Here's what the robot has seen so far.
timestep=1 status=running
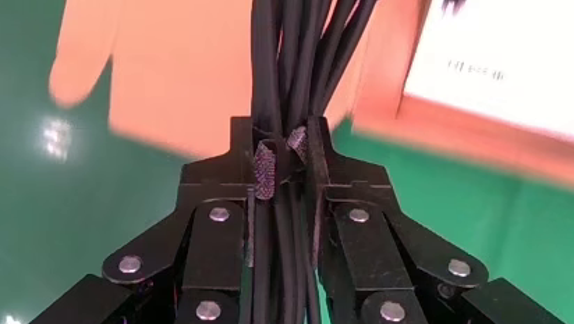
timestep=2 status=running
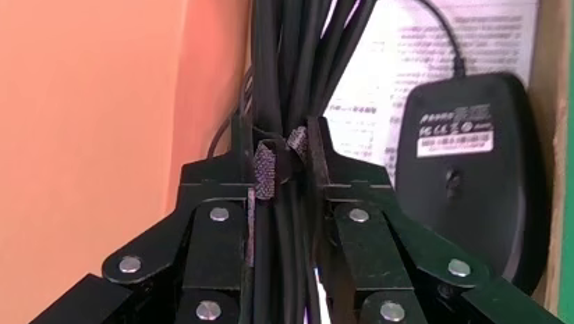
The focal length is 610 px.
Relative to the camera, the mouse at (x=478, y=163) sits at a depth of 228 mm.
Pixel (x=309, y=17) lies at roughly 152 mm from the camera.
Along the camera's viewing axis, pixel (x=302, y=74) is 155 mm out.
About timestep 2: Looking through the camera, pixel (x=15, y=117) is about 354 mm away.
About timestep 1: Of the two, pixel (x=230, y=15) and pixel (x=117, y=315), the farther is pixel (x=230, y=15).
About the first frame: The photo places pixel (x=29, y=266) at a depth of 522 mm.
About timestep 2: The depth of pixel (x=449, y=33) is 278 mm.
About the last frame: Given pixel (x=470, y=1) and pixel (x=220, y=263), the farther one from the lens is pixel (x=470, y=1).
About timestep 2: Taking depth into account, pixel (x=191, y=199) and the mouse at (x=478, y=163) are 134 mm apart.
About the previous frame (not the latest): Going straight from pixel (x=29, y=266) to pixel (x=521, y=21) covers 437 mm.
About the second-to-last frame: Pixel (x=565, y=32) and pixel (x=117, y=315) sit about 266 mm from each other.
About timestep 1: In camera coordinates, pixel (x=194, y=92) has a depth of 346 mm.
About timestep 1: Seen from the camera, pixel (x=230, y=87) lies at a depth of 334 mm.
